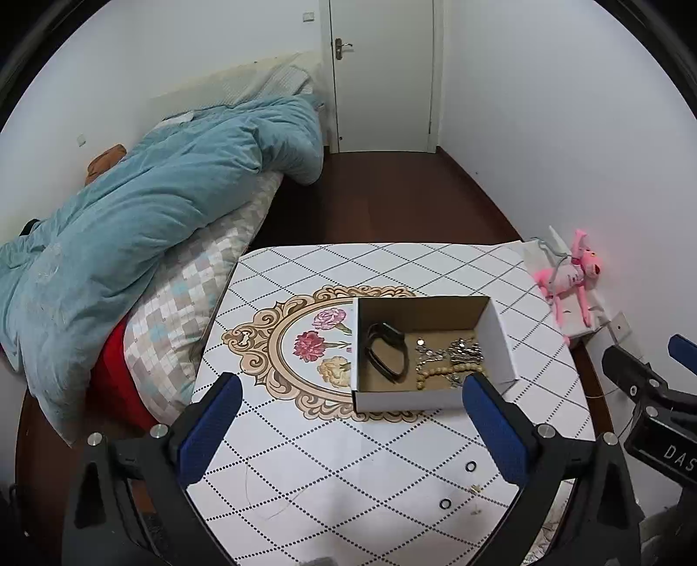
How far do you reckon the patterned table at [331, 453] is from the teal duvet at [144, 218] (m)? 0.447
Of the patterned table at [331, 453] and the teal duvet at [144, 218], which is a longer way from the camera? teal duvet
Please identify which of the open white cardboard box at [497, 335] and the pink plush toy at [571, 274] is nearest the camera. open white cardboard box
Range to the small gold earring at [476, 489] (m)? 0.215
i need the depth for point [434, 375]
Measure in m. 0.315
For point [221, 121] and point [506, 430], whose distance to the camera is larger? point [221, 121]
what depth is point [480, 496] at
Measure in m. 0.208
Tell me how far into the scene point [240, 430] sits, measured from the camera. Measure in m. 0.273
